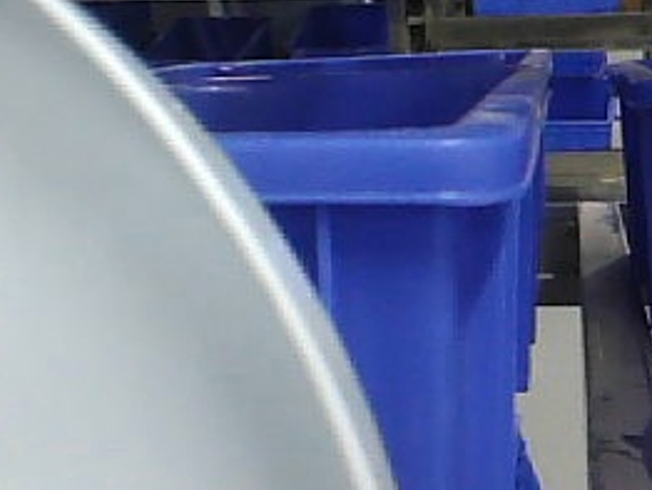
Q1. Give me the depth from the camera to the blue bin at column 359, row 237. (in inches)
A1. 11.8 in

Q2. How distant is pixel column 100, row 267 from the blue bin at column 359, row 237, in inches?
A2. 6.1 in

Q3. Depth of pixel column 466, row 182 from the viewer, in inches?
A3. 12.2 in

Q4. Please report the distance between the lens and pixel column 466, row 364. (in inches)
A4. 12.3 in

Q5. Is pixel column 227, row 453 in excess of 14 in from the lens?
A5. No

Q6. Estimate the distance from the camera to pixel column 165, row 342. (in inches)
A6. 5.8 in

